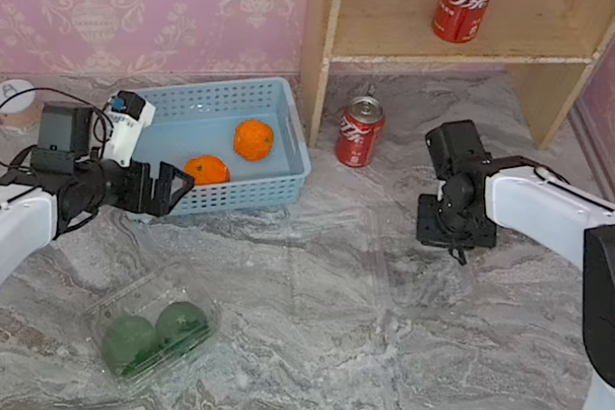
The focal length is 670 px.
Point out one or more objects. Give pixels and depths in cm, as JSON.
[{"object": "red cola can on shelf", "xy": [459, 18], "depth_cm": 95.0}, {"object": "wooden two-tier shelf", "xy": [553, 28], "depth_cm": 99.8}]
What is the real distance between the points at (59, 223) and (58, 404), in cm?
31.0
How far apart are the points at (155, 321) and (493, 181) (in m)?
0.46
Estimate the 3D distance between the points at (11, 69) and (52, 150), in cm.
56.7
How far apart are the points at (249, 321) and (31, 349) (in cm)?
30.0
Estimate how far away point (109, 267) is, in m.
0.99
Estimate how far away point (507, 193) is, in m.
0.69
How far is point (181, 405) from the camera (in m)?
0.86
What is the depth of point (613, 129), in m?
1.17
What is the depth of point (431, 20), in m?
0.99
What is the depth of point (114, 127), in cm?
83.5
